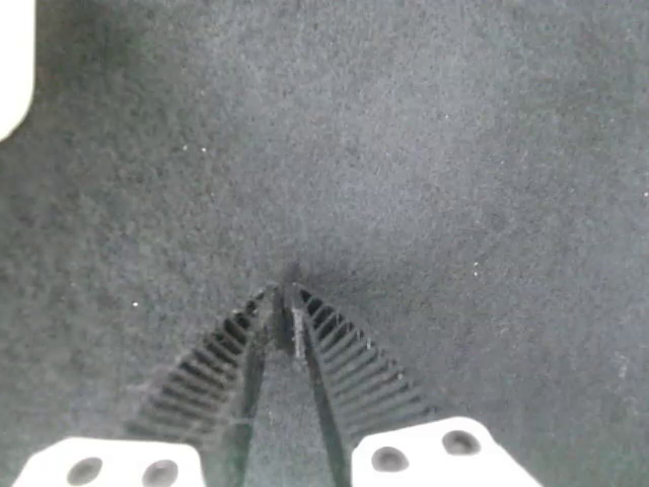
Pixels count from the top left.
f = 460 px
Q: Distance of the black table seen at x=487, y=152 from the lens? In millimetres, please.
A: 126 millimetres
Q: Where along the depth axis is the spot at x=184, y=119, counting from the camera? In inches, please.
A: 4.7 inches
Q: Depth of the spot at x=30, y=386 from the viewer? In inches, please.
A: 4.7 inches
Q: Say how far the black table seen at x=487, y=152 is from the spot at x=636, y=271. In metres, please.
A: 0.057 metres
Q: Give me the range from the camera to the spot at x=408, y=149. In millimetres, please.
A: 124 millimetres
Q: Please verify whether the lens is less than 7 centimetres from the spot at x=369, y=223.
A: no
